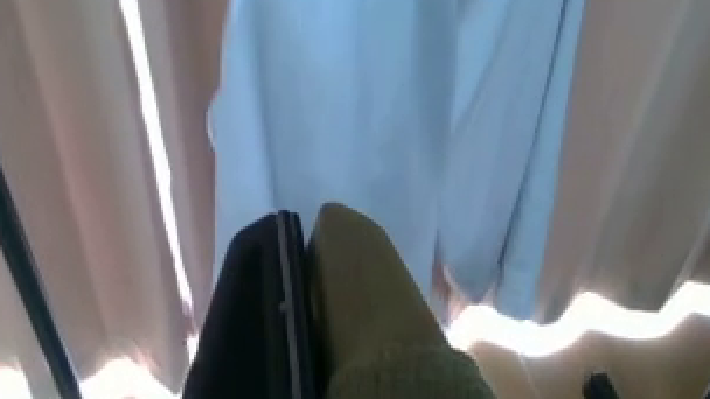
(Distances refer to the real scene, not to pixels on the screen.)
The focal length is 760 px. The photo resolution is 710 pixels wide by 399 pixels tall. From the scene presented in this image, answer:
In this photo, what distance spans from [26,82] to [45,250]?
0.802 ft

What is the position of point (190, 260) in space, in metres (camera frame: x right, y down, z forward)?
(-0.222, 0.081, 1.001)

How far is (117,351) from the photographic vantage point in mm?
1151

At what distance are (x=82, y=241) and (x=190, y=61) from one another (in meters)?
0.330

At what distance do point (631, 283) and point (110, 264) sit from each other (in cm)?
77.1

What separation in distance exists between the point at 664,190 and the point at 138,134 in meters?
0.694

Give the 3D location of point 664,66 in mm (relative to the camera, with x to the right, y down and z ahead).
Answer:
(352, -151, 952)

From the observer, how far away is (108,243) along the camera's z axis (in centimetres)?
98.8

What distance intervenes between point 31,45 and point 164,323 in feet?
1.451

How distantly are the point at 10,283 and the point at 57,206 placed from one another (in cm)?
14.4

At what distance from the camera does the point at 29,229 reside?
92.4 cm

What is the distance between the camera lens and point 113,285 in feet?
3.433

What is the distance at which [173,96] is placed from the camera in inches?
32.82

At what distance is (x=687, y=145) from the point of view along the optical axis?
40.85 inches

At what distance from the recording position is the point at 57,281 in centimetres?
100.1

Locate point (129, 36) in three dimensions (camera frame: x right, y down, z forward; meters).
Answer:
(-0.238, -0.172, 0.792)

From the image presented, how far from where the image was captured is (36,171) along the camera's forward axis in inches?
35.15

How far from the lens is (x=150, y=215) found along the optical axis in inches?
37.02
